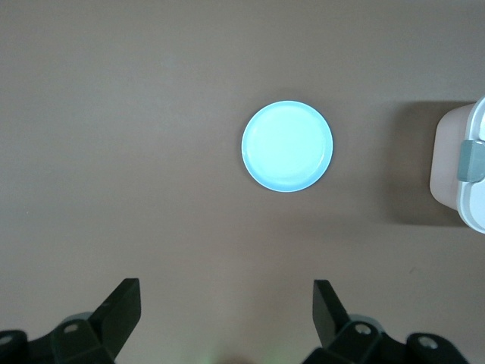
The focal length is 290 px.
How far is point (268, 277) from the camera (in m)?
0.67
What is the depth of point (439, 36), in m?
0.57
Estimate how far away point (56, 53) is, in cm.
61.8
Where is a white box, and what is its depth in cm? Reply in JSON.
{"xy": [464, 178], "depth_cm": 45.9}
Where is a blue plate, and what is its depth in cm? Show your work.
Location: (287, 146)
Edges: (241, 146), (333, 146)
Size in the image = 333 − 241 = 92 px
Physical size ≈ 18.7 cm
Distance = focal length × physical size ÷ size in the image = 290 × 18.7 ÷ 92 = 58.9 cm
